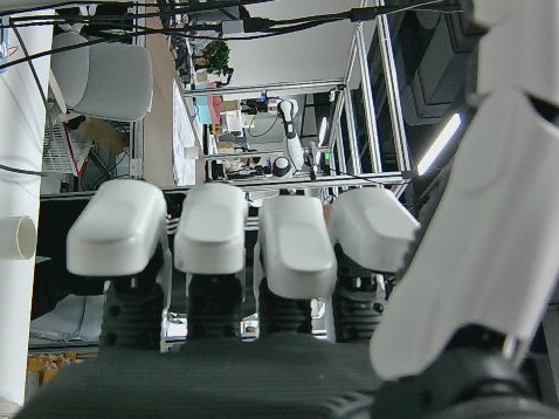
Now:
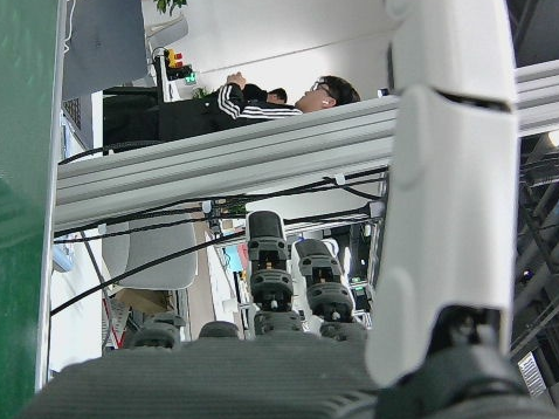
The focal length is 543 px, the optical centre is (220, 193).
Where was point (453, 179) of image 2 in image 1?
moved
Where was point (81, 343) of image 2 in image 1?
[20, 145]
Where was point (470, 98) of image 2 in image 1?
moved
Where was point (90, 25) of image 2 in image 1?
out of view
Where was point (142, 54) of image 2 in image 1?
out of view
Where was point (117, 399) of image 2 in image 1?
on the gripper
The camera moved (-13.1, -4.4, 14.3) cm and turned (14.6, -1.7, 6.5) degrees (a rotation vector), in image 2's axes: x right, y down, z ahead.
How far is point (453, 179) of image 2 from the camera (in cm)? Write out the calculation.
In image 1: it moved, so can't triangulate
Estimated depth ≈ 7.4 cm
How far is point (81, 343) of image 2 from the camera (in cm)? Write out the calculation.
In image 1: (20, 145)
Lens distortion: small
Corrected for the turn = (20, 145) rotated by (-14.6, 1.7, -6.5) degrees = (39, 306)
Disparity in x = 39 − 81 = -42 px
Pixels from centre = 39 − 220 = -181 px
Depth = (focal length × move right − pixels from centre × move ahead) / disparity = (543 × (-13.1) − (-181) × 14.3) / (-42) = (-7113.3 − (-2588.3)) / (-42) = -4525 / (-42) = 107.7 cm
